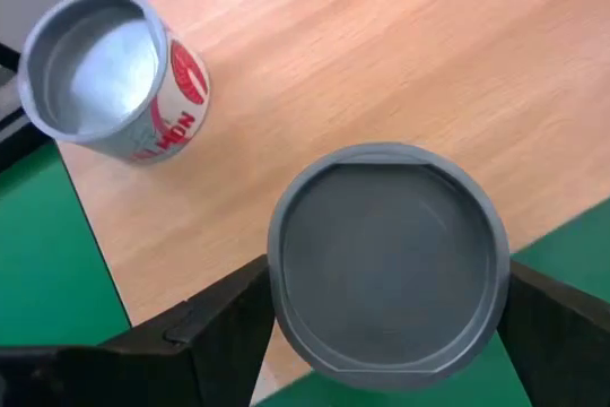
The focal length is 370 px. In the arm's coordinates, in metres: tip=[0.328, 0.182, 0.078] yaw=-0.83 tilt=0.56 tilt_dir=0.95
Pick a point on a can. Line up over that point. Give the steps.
Can: at (94, 112)
Where the gripper would land: (383, 270)
Gap right in the image ~ -0.115 m
Gap up in the image ~ 0.063 m
Image right, in the arm's axes = (cos(yaw), sin(yaw)) = (cos(-0.83), sin(-0.83)) = (0.675, -0.738)
Image up, in the arm's axes = (-sin(yaw), cos(yaw)) = (0.738, 0.675)
Move = gap right * image right + gap up * image up = -0.115 * (0.675, -0.738) + 0.063 * (0.738, 0.675) = (-0.031, 0.127) m
New position = tip + move = (0.328, 0.182) + (-0.031, 0.127) = (0.297, 0.309) m
Distance to move = sqrt((-0.031)**2 + 0.127**2) = 0.131 m
Lined up before moving (within 0.02 m)? 0.131 >= 0.02, so no
